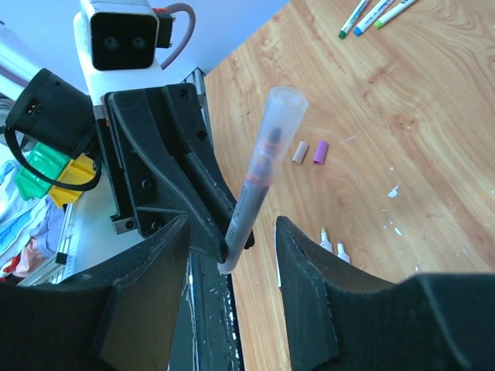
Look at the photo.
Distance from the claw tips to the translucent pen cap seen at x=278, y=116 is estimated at 67 millimetres.
